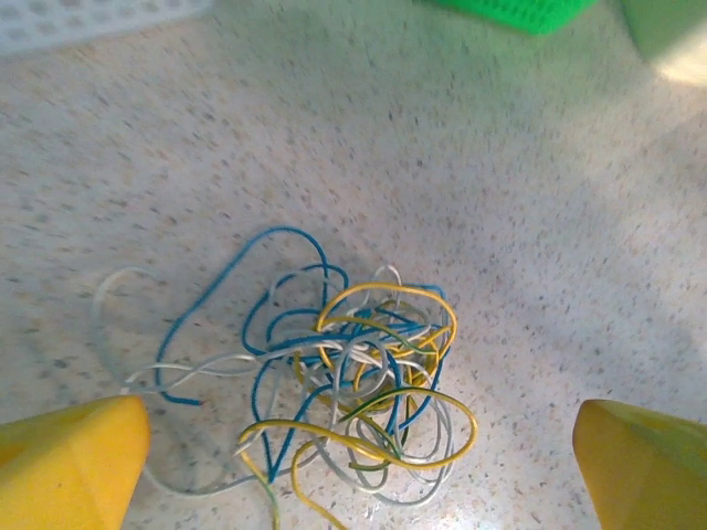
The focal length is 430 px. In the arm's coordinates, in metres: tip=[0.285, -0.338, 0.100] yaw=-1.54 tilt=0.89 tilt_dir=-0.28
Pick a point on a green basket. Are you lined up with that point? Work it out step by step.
Green basket: at (531, 16)
Spot straight below the gripper: (280, 423)
Error right in the picture ≈ 0.144 m
Error up in the picture ≈ 0.253 m
Picture right, in the arm's axes = (cos(yaw), sin(yaw)) = (cos(-1.54), sin(-1.54)) = (0.031, -1.000)
Picture up, in the arm's axes = (-sin(yaw), cos(yaw)) = (1.000, 0.031)
Move = error right × picture right + error up × picture up = 0.144 × (0.031, -1.000) + 0.253 × (1.000, 0.031) = (0.257, -0.136) m
Goal = tip + move = (0.285, -0.338) + (0.257, -0.136) = (0.542, -0.474) m
Length of the move = √(0.257² + (-0.136)²) = 0.291 m
Lined up (within 0.02 m)? 0.291 ≥ 0.02, so no
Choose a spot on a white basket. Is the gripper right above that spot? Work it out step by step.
White basket: at (33, 24)
Spot straight below the gripper: (280, 423)
Error right in the picture ≈ -0.112 m
Error up in the picture ≈ 0.144 m
Picture right, in the arm's axes = (cos(yaw), sin(yaw)) = (cos(-1.54), sin(-1.54)) = (0.031, -1.000)
Picture up, in the arm's axes = (-sin(yaw), cos(yaw)) = (1.000, 0.031)
Move = error right × picture right + error up × picture up = -0.112 × (0.031, -1.000) + 0.144 × (1.000, 0.031) = (0.141, 0.116) m
Goal = tip + move = (0.285, -0.338) + (0.141, 0.116) = (0.426, -0.222) m
Length of the move = √(0.141² + 0.116²) = 0.183 m
Lined up (within 0.02 m)? 0.183 ≥ 0.02, so no
